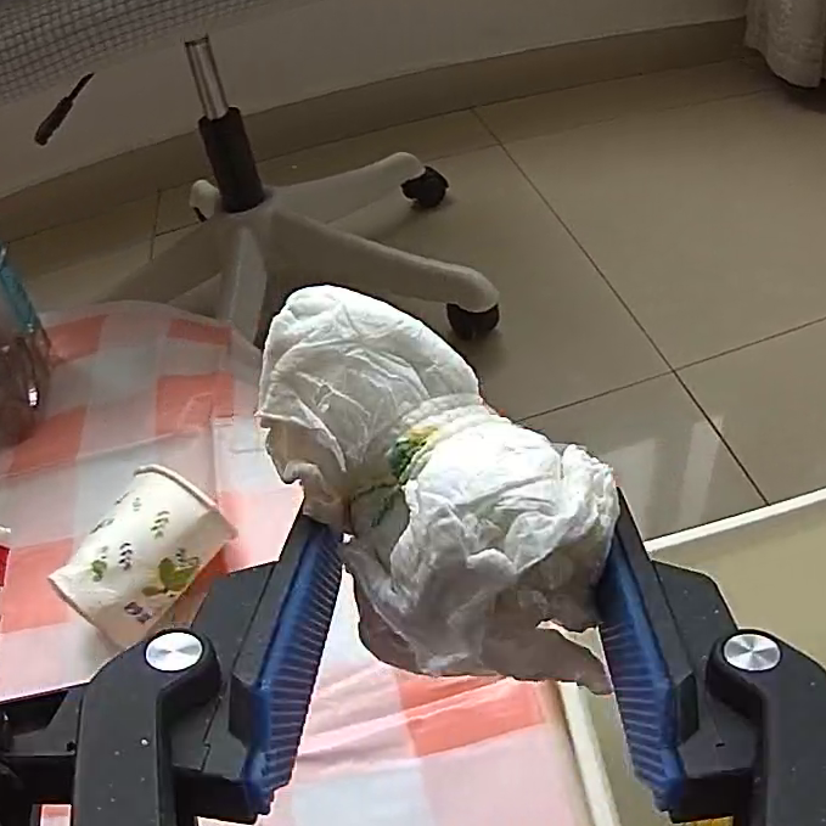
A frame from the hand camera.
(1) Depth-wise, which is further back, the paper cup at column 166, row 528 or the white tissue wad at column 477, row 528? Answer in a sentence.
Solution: Of the paper cup at column 166, row 528 and the white tissue wad at column 477, row 528, the one sitting further away is the paper cup.
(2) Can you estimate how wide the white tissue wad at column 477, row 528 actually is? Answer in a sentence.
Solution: The white tissue wad at column 477, row 528 has a width of 5 centimetres.
